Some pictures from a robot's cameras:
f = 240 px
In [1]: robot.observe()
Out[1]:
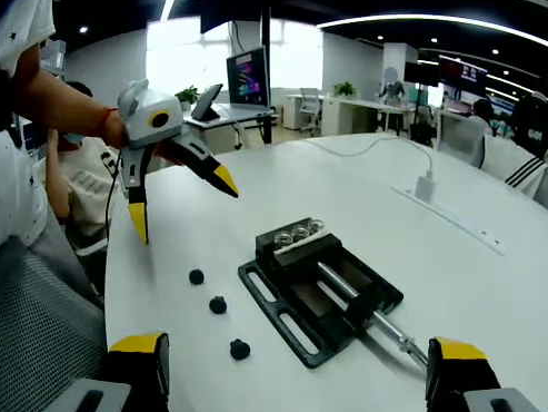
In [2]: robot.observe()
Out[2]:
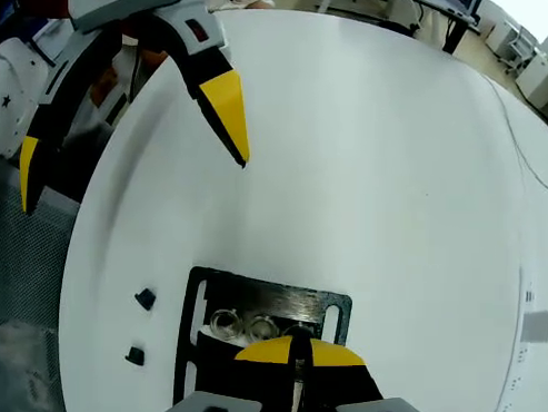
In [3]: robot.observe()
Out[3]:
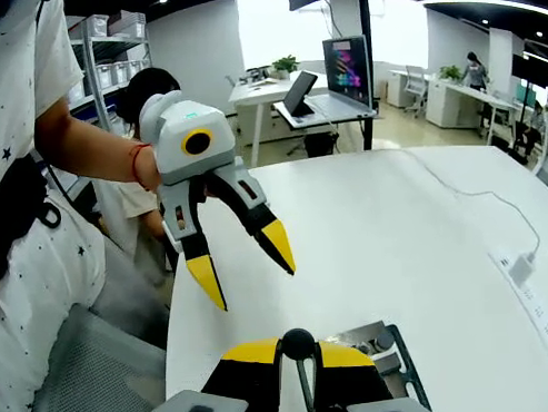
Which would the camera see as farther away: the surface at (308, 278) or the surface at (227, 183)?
surface at (308, 278)
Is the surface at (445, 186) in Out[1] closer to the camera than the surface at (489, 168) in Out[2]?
No
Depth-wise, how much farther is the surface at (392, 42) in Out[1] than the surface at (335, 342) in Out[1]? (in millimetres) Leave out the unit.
3272
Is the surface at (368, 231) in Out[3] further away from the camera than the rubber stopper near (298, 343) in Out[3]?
Yes
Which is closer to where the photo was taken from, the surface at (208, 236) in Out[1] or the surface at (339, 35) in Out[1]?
surface at (208, 236) in Out[1]
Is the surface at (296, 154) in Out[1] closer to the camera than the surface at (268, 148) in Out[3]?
Yes
